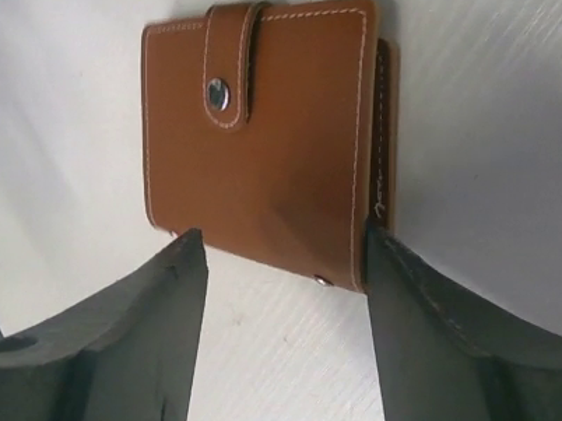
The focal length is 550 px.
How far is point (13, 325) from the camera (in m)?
0.371
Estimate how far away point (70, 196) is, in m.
0.285
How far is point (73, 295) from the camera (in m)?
0.301
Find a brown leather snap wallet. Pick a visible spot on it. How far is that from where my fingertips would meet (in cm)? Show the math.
Where the fingertips would meet: at (286, 241), depth: about 14.9 cm
Brown leather snap wallet: at (262, 141), depth: about 16.0 cm
Forward = object depth - fingertip depth = 16.0 - 14.9 = 1.1 cm
Right of the fingertips: about -0.7 cm
Down from the fingertips: about -2.8 cm
Distance = sqrt(forward^2 + right^2 + down^2) = sqrt(1.1^2 + (-0.7)^2 + (-2.8)^2) = 3.1 cm
